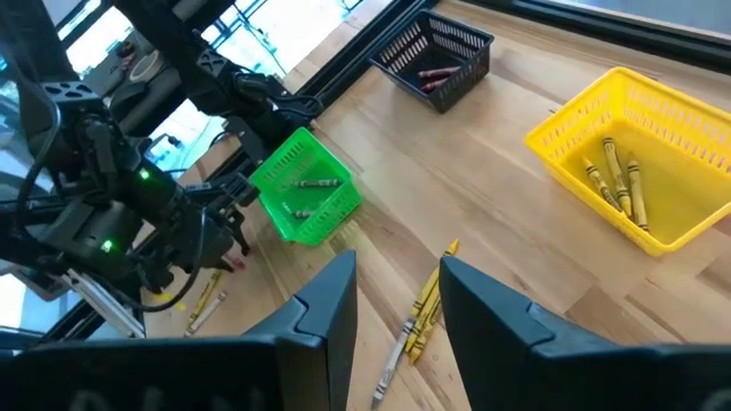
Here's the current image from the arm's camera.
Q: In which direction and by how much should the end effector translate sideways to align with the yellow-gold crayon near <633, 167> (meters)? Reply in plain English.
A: The left/right gap between the gripper fingers and the yellow-gold crayon near <633, 167> measures 0.231 m right.
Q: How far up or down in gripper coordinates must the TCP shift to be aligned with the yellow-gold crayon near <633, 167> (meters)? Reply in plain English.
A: For the arm to point straight at the yellow-gold crayon near <633, 167>, its up/down shift in the gripper frame is 0.030 m down.
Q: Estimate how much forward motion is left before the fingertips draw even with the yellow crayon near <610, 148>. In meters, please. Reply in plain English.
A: For the fingertips to be even with the yellow crayon near <610, 148>, the arm must advance 0.258 m.
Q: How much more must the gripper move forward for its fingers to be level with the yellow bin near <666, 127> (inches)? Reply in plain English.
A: In the pointing direction, the distance still to close between the jaws and the yellow bin near <666, 127> is 9.3 in.
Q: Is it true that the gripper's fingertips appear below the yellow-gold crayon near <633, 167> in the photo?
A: Yes.
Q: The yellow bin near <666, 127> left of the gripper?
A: No.
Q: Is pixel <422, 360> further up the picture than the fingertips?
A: No.
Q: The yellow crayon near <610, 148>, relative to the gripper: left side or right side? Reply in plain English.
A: Measured against the claw, the yellow crayon near <610, 148> lies right.
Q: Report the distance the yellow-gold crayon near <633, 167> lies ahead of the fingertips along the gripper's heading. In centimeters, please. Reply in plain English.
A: In the pointing direction, the distance still to close between the jaws and the yellow-gold crayon near <633, 167> is 23.6 cm.
